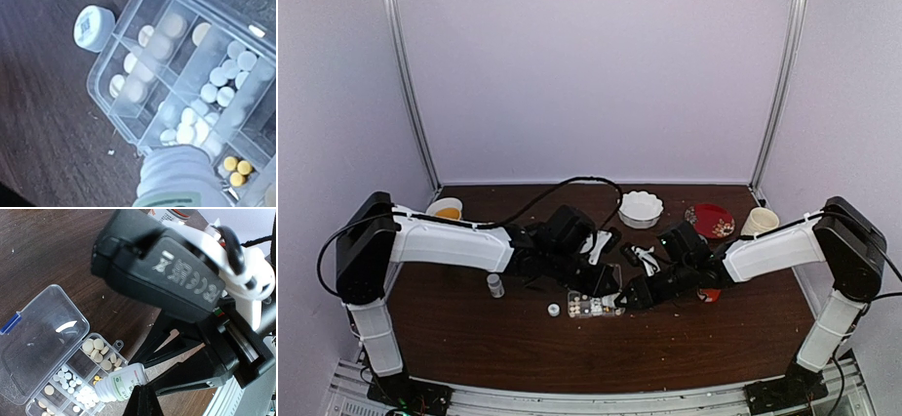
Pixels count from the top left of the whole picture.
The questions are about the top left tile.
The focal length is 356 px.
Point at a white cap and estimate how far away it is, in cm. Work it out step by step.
Pixel: (95, 29)
Edge pixels: (84, 49), (101, 7)
Apparent span = √((101 − 84)² + (49 − 7)²) = 45 px
Real span ≈ 2.6 cm
Distance from the camera = focal length × real span / apparent span = 356 × 2.6 / 45 = 20.6 cm
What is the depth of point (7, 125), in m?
0.271
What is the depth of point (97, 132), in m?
0.196
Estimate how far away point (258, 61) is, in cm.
13.8
